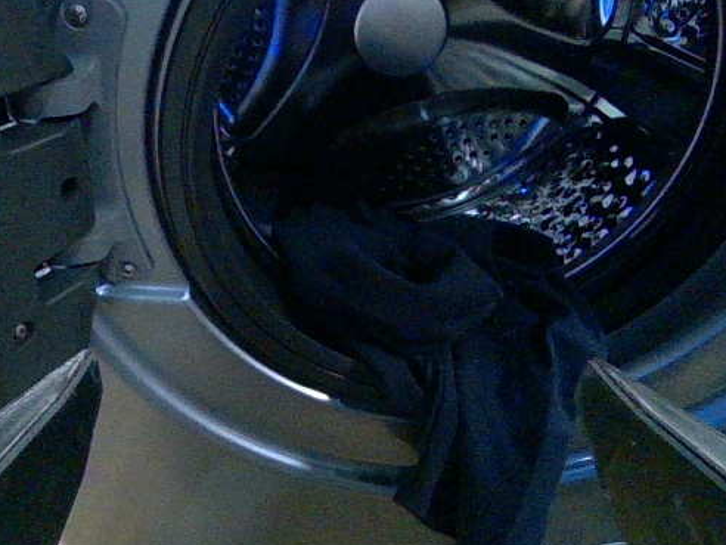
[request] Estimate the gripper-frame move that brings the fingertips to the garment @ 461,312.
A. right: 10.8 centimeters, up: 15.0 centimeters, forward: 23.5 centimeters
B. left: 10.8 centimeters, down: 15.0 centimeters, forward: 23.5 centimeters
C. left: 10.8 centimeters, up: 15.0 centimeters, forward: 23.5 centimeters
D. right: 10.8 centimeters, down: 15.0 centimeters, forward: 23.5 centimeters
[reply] D
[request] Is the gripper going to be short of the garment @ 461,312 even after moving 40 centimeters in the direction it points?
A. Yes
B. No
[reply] B
